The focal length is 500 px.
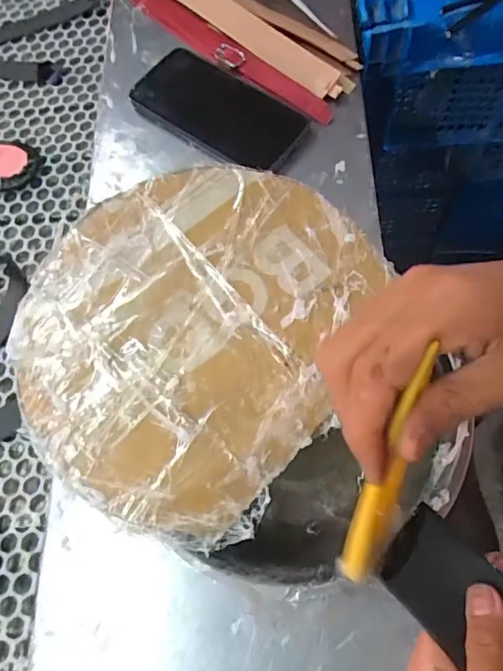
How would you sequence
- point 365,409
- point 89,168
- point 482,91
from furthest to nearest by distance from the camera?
point 482,91
point 89,168
point 365,409

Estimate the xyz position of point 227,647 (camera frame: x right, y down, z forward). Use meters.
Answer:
(-0.013, 0.190, 0.308)

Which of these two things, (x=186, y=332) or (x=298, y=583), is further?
(x=186, y=332)

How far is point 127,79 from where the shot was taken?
0.498 metres

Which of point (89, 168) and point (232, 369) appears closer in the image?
point (232, 369)

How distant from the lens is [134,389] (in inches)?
11.80

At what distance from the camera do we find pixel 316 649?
299 mm

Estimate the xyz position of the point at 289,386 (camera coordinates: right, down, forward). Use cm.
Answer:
(2.3, 2.9, 28.9)

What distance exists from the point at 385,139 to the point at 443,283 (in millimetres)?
504

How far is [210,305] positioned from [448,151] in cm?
51.3

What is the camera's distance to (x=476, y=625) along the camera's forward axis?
0.221 metres

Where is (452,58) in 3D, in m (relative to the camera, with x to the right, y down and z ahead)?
(0.212, -0.292, 0.506)

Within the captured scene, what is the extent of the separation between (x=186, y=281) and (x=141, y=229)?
0.049m

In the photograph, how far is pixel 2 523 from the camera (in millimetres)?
379

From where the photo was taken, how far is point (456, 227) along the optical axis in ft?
2.752

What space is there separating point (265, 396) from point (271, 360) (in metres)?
0.021

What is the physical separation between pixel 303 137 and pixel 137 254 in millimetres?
204

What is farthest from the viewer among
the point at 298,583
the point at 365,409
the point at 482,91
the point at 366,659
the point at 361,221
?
the point at 482,91

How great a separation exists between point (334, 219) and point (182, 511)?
19.8 cm

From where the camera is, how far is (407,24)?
1.552 ft

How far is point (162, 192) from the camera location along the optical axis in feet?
1.127

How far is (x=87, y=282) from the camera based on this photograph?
1.071ft

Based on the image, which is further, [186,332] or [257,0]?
[257,0]
